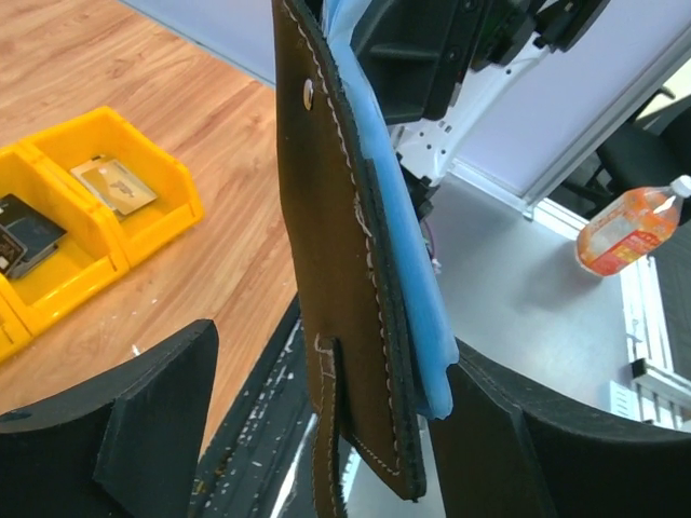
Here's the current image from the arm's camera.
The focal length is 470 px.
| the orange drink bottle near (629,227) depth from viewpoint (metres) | 0.79 |
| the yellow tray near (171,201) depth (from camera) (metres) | 0.59 |
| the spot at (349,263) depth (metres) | 0.11 |
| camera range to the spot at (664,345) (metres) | 0.83 |
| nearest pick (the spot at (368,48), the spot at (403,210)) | spot at (403,210) |
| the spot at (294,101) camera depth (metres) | 0.11 |
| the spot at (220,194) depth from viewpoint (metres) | 0.65 |
